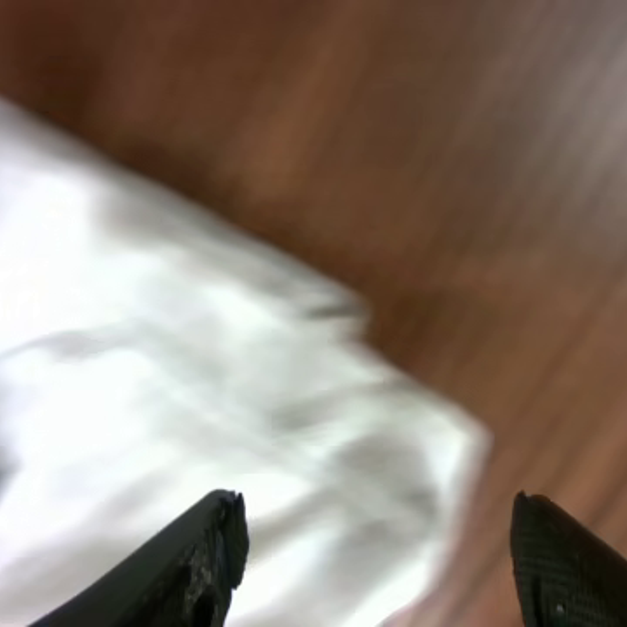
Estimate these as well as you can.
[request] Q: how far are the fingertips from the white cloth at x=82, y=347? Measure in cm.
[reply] I'd put it at 7.9 centimeters.
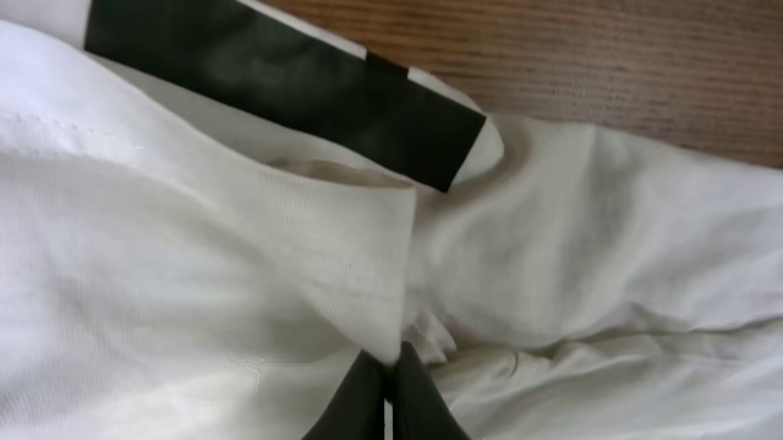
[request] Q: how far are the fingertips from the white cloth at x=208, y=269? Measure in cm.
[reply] I'd put it at 5.2 centimeters.
